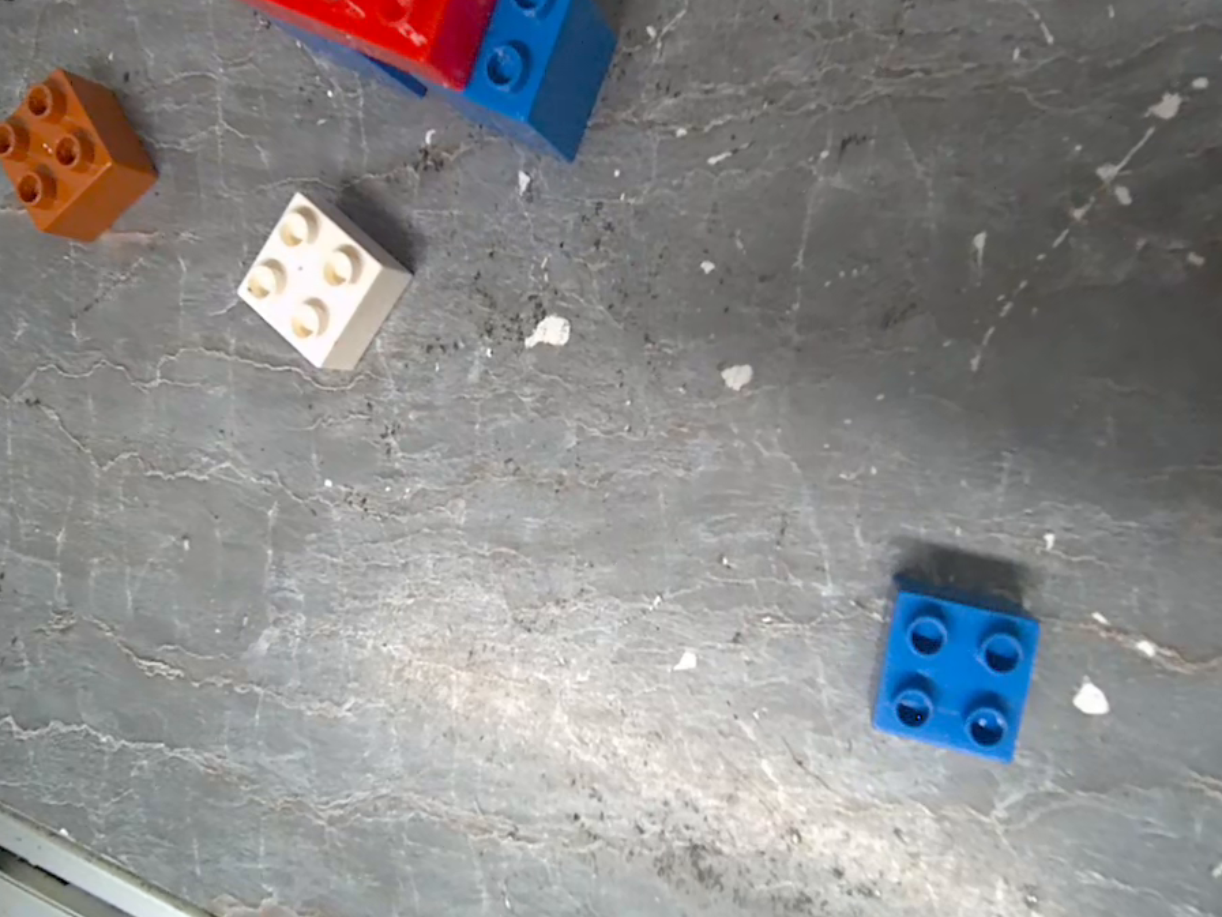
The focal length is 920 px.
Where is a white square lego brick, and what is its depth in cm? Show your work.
Pixel: (322, 285)
Edges: (264, 249), (381, 323)
Apparent span = √((381 - 264)² + (323 - 249)²) = 138 px
Physical span ≈ 3.6 cm
Depth = focal length · physical span / apparent span = 920 · 3.6 / 138 = 24.0 cm
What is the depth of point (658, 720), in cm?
24.6
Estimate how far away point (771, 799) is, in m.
0.240
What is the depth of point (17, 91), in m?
0.285
